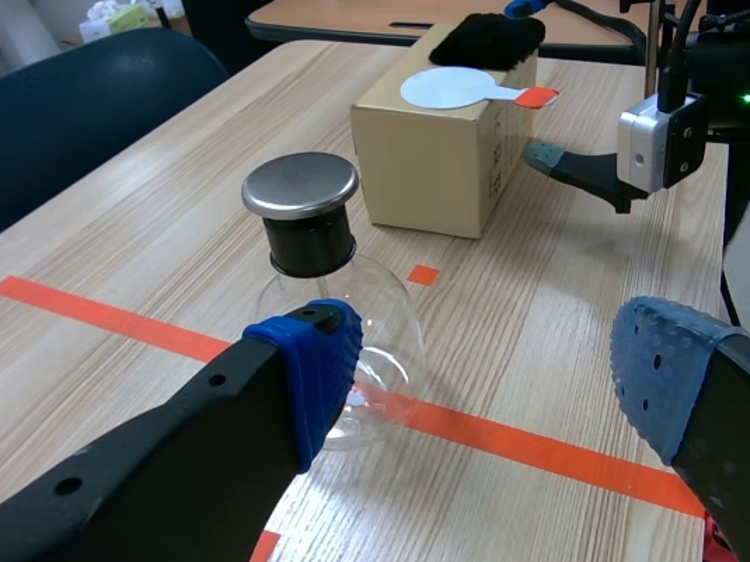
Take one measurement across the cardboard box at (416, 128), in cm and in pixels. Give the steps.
True span: about 13.1 cm
Edges: (374, 83), (491, 210)
Span in the image = sqrt((491 - 374)^2 + (210 - 83)^2) = 173 px
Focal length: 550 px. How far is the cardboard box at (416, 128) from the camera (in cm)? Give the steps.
Distance = focal length * true span / span in the image = 550 * 13.1 / 173 = 41.6 cm
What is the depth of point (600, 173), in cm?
37.9
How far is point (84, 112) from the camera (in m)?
0.598
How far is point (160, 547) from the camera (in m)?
0.075
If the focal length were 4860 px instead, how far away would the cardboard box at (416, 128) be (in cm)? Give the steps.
Distance = focal length * true span / span in the image = 4860 * 13.1 / 173 = 368.0 cm
